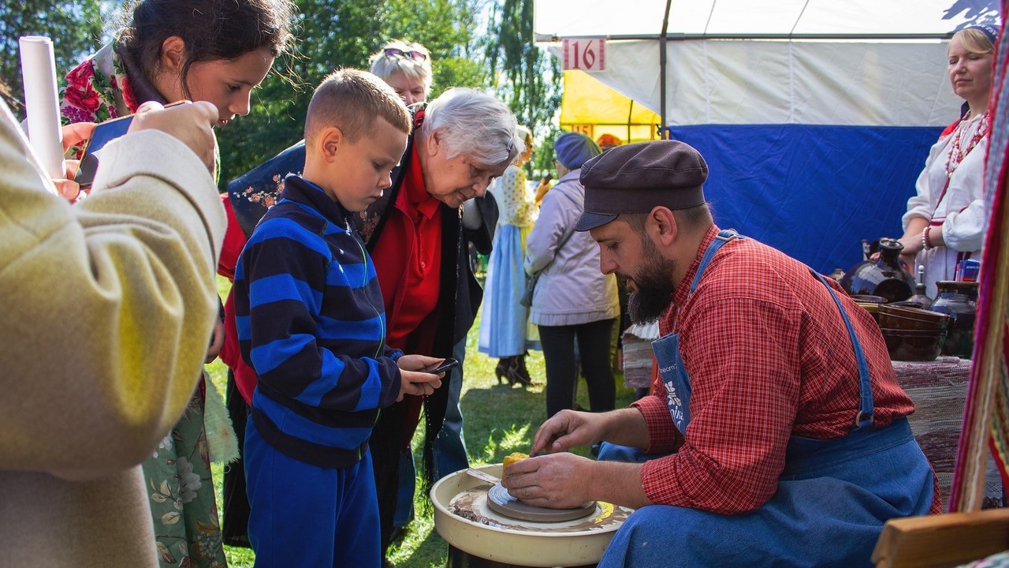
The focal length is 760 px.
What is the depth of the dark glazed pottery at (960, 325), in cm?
315.6
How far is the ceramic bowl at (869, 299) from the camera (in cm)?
340.8
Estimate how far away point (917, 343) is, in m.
2.922
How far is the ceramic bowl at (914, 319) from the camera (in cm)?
294.7
